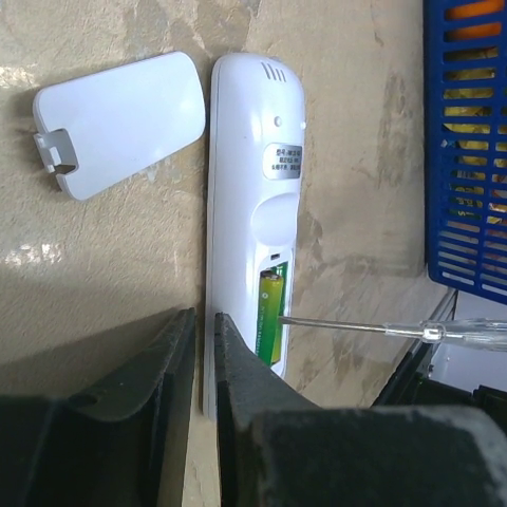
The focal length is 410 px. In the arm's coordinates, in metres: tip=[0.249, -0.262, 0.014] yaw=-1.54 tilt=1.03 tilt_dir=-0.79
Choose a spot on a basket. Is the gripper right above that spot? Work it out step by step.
Basket: pixel (490, 87)
Where the gripper would land: (186, 319)
Gap right in the picture ≈ 0.287 m
Gap up in the picture ≈ 0.118 m
Picture right, in the arm's axes = (cos(yaw), sin(yaw)) = (cos(-1.54), sin(-1.54)) = (0.031, -1.000)
Picture up, in the arm's axes = (-sin(yaw), cos(yaw)) = (1.000, 0.031)
Move = gap right × picture right + gap up × picture up = 0.287 × (0.031, -1.000) + 0.118 × (1.000, 0.031) = (0.127, -0.283) m
Goal = tip + move = (0.249, -0.262) + (0.127, -0.283) = (0.376, -0.545) m
Distance to move = √(0.127² + (-0.283)²) = 0.310 m
Lined up (within 0.02 m)? 0.310 ≥ 0.02, so no
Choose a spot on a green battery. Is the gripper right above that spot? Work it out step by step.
Green battery: pixel (273, 284)
Where the gripper would land: (186, 319)
Gap right in the picture ≈ 0.026 m
Gap up in the picture ≈ 0.011 m
Picture right, in the arm's axes = (cos(yaw), sin(yaw)) = (cos(-1.54), sin(-1.54)) = (0.031, -1.000)
Picture up, in the arm's axes = (-sin(yaw), cos(yaw)) = (1.000, 0.031)
Move = gap right × picture right + gap up × picture up = 0.026 × (0.031, -1.000) + 0.011 × (1.000, 0.031) = (0.012, -0.026) m
Goal = tip + move = (0.249, -0.262) + (0.012, -0.026) = (0.261, -0.288) m
Distance to move = √(0.012² + (-0.026)²) = 0.029 m
Lined up (within 0.02 m)? 0.029 ≥ 0.02, so no
